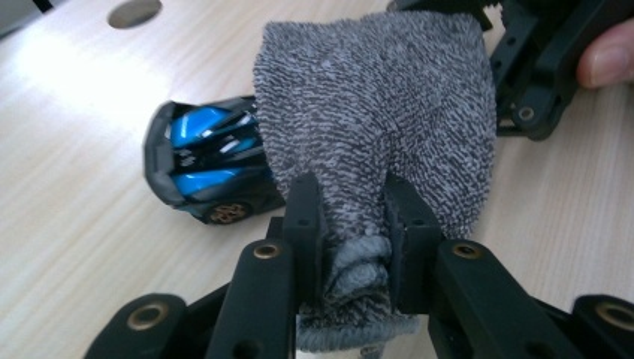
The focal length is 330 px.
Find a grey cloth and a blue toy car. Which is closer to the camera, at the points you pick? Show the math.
Grey cloth: at (374, 112), depth ≈ 10.5 cm
Blue toy car: at (205, 160), depth ≈ 16.4 cm
Depths: 10.5 < 16.4
Answer: grey cloth
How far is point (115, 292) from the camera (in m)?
0.160
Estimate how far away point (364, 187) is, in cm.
9.5
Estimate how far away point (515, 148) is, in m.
0.182
